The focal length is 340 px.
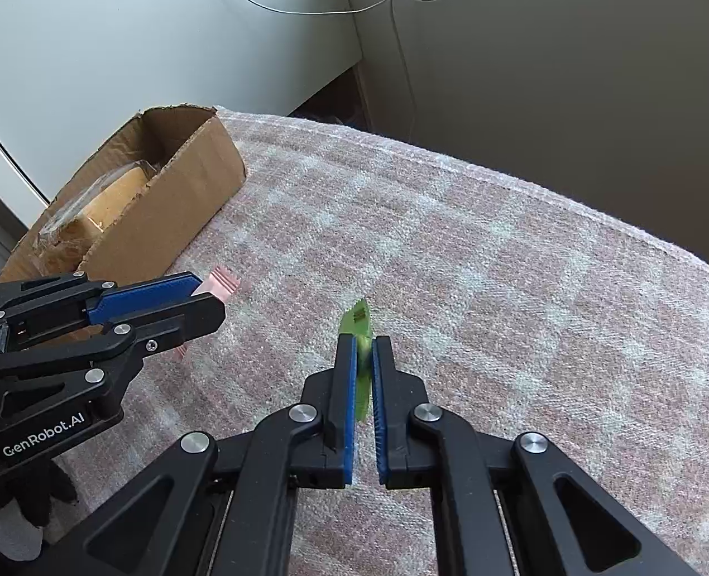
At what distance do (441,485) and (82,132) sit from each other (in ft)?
1.53

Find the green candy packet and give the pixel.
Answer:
(359,329)

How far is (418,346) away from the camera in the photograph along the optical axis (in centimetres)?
15.8

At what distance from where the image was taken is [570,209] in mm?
173

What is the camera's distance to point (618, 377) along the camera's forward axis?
0.12 meters

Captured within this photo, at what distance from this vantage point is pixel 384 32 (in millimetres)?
507

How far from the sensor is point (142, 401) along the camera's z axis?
17.2 centimetres

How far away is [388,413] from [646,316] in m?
0.15

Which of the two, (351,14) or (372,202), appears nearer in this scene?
(372,202)

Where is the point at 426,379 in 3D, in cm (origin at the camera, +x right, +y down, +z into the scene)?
(3.2, 4.2, 15.0)

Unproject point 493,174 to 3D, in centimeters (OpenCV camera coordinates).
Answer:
(9.0, -7.2, 20.1)

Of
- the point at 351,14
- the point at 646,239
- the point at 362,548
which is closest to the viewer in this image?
the point at 362,548

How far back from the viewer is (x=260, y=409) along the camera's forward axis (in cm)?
15.9

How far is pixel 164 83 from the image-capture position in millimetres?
341

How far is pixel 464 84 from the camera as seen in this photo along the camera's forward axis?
1.653 ft

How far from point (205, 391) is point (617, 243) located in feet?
0.81

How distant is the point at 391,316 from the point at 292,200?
0.11 m

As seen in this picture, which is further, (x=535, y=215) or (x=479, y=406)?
(x=535, y=215)
